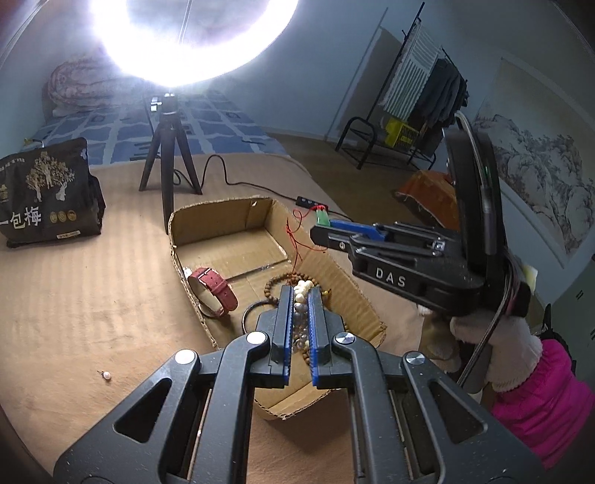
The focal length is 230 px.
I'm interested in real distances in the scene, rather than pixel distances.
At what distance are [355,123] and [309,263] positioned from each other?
192.2 centimetres

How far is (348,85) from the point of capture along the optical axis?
1.722 m

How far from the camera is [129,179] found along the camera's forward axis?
355 mm

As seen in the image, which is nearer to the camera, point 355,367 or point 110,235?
point 355,367

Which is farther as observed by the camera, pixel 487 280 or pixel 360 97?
pixel 360 97

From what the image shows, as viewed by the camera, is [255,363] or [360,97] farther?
[360,97]

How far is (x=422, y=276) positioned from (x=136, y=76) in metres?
0.360

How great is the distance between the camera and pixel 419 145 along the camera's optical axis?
2.135 metres

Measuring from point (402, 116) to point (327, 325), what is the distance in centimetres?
224.0

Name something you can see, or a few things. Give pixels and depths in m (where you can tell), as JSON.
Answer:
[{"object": "pearl necklace", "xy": [300, 298]}, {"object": "dark bangle", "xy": [250, 312]}, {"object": "dark snack bag", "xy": [44, 197]}, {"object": "loose pearl earring", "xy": [107, 375]}, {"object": "red cord", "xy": [293, 241]}, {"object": "green jade pendant", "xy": [322, 219], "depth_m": 0.212}]

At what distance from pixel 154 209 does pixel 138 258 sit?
0.109 meters

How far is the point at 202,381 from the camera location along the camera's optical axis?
60 mm

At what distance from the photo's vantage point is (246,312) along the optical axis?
0.257m

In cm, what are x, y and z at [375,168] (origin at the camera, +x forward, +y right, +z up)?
(198.7, 71.2, 62.2)

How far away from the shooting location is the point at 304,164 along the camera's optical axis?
4.940ft

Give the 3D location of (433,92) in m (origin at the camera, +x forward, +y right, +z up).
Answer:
(1.568, 1.272, 1.345)

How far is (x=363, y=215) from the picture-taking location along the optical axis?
126.9 cm

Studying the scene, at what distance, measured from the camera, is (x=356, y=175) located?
5.502 feet
